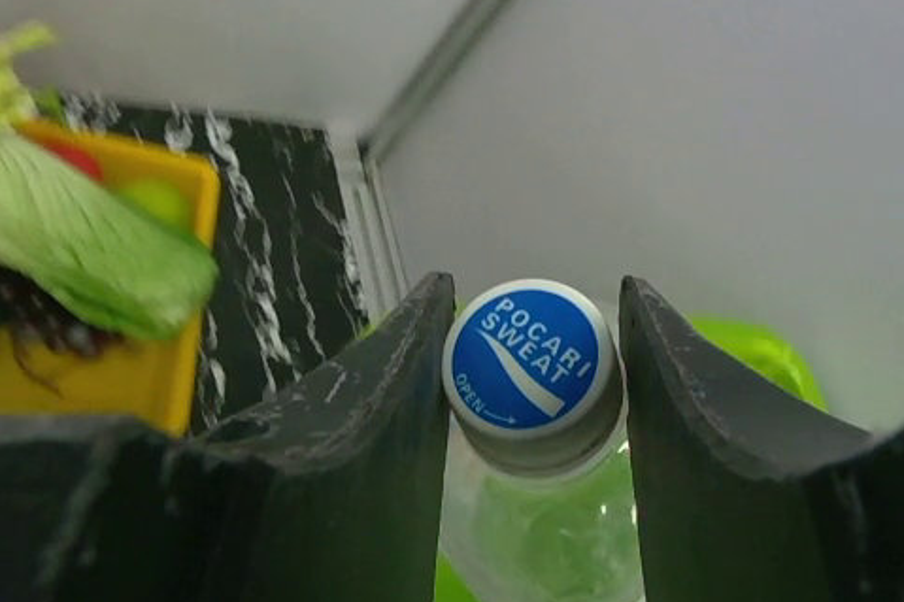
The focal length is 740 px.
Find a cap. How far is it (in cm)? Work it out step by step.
Location: (531, 368)
Endpoints: (503, 286), (564, 469)
Size in pixels = √((564 - 503)² + (469 - 286)²) = 193 px
Physical size ≈ 3.2 cm
Depth = focal length × physical size / size in pixels = 740 × 3.2 / 193 = 12.3 cm
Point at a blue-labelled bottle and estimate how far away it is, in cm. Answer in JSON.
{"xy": [538, 518], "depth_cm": 16.3}
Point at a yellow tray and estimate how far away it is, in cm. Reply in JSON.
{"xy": [140, 378], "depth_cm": 57.0}
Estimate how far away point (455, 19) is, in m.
0.74
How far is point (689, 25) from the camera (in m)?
0.55
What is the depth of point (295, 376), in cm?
65.7
